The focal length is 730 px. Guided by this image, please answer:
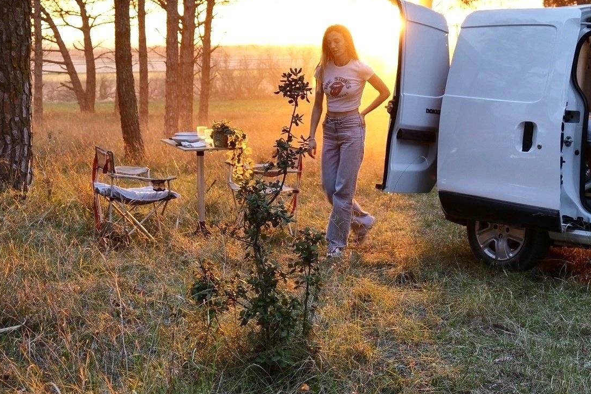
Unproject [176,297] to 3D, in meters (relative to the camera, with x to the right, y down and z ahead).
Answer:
(-0.69, 0.60, 4.63)

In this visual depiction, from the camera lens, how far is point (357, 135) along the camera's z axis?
19.0 feet

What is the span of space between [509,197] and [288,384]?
2.42 m

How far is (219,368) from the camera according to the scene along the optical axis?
363 cm

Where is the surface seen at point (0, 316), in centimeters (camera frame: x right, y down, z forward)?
(-153, 63, 427)

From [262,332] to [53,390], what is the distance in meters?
0.92

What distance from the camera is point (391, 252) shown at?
6176mm

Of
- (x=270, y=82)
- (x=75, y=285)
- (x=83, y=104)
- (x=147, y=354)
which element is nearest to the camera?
(x=147, y=354)

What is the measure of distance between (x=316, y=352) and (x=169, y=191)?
3.13 metres

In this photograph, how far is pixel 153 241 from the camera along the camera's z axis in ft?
20.0

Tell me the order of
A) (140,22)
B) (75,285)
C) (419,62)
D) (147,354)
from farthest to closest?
(140,22) → (419,62) → (75,285) → (147,354)

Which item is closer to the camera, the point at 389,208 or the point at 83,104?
the point at 389,208

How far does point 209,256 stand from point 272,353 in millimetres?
2254

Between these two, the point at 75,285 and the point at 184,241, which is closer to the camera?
the point at 75,285

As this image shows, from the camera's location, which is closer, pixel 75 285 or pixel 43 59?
pixel 75 285

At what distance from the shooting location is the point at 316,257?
372 centimetres

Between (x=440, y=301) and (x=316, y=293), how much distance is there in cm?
135

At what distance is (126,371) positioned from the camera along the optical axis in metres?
3.47

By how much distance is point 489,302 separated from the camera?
4657 millimetres

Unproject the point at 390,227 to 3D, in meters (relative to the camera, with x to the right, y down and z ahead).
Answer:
(0.94, 0.30, 7.17)

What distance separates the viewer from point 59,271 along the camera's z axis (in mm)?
4959

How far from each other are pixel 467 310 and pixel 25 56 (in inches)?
204

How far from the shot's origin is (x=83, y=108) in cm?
2881
